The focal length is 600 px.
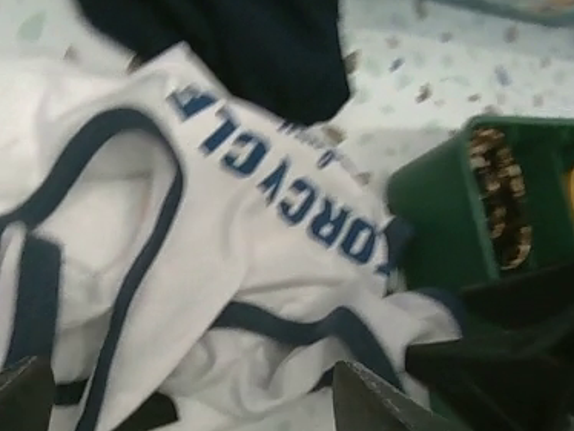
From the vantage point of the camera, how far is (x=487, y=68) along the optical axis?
572 mm

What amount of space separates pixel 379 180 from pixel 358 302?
166mm

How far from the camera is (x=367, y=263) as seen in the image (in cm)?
36.0

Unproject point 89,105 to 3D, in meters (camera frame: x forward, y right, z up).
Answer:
(0.286, -0.095, 0.053)

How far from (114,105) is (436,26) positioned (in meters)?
0.36

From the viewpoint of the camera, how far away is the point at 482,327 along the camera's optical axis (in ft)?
1.10

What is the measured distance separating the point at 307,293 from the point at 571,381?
153mm

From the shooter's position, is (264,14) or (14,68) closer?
(14,68)

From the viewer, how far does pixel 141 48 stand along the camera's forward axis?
0.37 meters

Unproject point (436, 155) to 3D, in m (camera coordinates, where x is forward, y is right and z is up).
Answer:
(0.411, 0.098, 0.038)

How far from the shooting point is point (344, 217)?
36.0 centimetres

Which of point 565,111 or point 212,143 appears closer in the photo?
point 212,143

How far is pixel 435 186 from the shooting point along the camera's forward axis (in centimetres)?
40.9

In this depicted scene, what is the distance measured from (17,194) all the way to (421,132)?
33.1 centimetres

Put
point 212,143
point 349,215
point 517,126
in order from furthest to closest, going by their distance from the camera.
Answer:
point 517,126, point 349,215, point 212,143

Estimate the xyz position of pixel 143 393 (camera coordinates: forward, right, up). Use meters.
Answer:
(0.257, -0.064, -0.080)

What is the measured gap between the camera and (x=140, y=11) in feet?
1.18

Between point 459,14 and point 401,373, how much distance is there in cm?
38.9

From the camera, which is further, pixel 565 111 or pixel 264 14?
pixel 565 111

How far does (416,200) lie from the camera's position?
425mm

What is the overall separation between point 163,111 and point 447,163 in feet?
0.62

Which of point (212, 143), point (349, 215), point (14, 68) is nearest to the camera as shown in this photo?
point (14, 68)

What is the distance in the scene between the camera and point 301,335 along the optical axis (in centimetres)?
33.0
